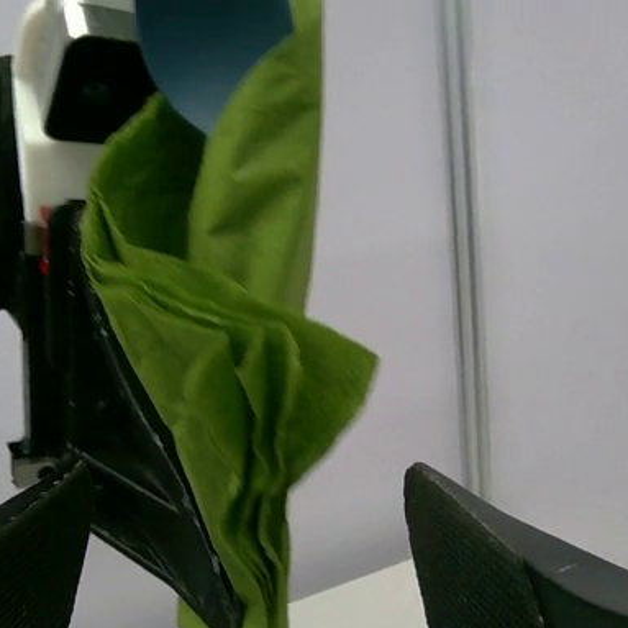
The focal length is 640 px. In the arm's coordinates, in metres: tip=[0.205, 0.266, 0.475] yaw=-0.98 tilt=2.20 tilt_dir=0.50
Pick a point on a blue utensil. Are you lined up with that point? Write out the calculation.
Blue utensil: at (212, 48)
Spot straight below the gripper: (250, 470)
Error right in the image: about 0.005 m, after correcting for the viewing angle (in raw pixels, the point is left of the landing spot)
Error up in the image: about 0.011 m
Image right, in the arm's axes = (cos(yaw), sin(yaw)) = (cos(-0.98), sin(-0.98)) = (0.557, -0.830)
Image up, in the arm's axes = (-sin(yaw), cos(yaw)) = (0.830, 0.557)
Move = error right * image right + error up * image up = 0.005 * (0.557, -0.830) + 0.011 * (0.830, 0.557) = (0.012, 0.002) m
New position = tip + move = (0.205, 0.266) + (0.012, 0.002) = (0.217, 0.268) m
Distance to move = sqrt(0.012^2 + 0.002^2) = 0.012 m
Lined up (within 0.02 m)? 0.012 < 0.02, so yes
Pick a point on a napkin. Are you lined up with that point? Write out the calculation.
Napkin: at (232, 394)
Spot straight below the gripper: (250, 470)
Error right in the image: about 0.000 m
Error up in the image: about -0.017 m, after correcting for the viewing angle (in raw pixels, the point is above the landing spot)
Image right, in the arm's axes = (cos(yaw), sin(yaw)) = (cos(-0.98), sin(-0.98)) = (0.557, -0.830)
Image up, in the arm's axes = (-sin(yaw), cos(yaw)) = (0.830, 0.557)
Move = error right * image right + error up * image up = 0.000 * (0.557, -0.830) + (-0.017) * (0.830, 0.557) = (-0.014, -0.009) m
New position = tip + move = (0.205, 0.266) + (-0.014, -0.009) = (0.191, 0.257) m
Distance to move = sqrt((-0.014)^2 + (-0.009)^2) = 0.017 m
Lined up (within 0.02 m)? 0.017 < 0.02, so yes
